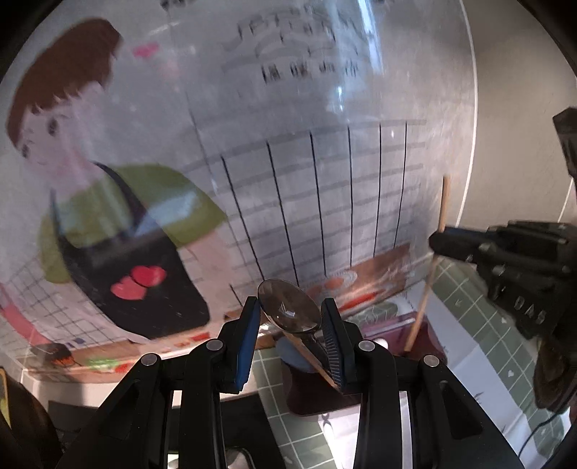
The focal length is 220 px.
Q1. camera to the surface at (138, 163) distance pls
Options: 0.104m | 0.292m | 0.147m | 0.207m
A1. 0.147m

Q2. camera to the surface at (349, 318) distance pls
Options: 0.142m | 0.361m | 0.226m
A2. 0.361m

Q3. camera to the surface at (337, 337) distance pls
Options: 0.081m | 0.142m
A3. 0.081m

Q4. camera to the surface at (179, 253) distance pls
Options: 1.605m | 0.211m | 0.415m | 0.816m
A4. 0.211m

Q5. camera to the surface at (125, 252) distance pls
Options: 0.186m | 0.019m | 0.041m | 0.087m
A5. 0.186m

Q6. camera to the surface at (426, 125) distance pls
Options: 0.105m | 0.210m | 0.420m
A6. 0.210m

